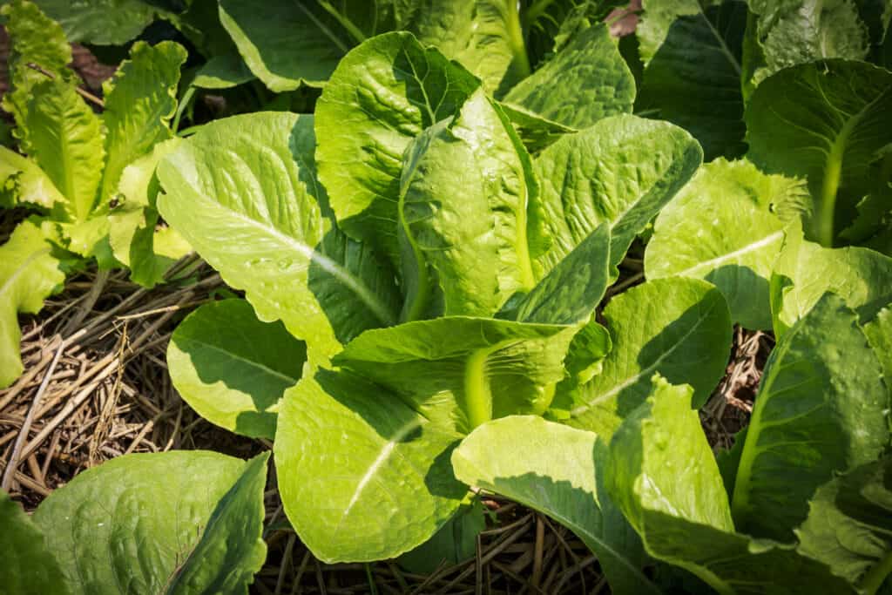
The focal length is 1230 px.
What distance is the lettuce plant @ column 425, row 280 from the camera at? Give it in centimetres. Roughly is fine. Approx. 60 centimetres
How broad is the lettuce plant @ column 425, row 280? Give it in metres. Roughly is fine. Approx. 0.28 metres
